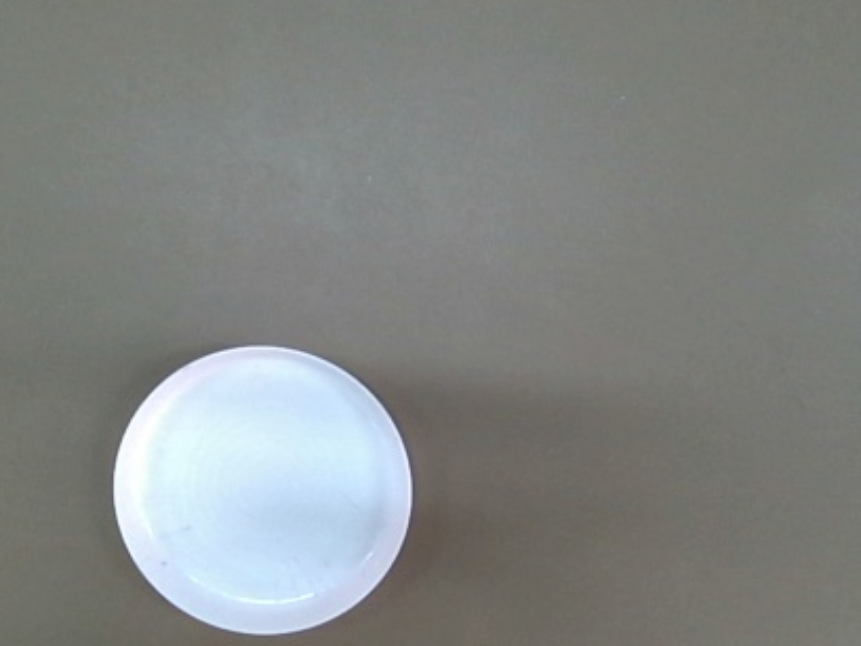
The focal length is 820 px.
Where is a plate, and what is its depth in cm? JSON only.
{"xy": [262, 466], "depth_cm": 51.9}
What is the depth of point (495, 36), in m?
0.480
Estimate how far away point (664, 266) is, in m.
0.502
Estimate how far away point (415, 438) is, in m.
0.518
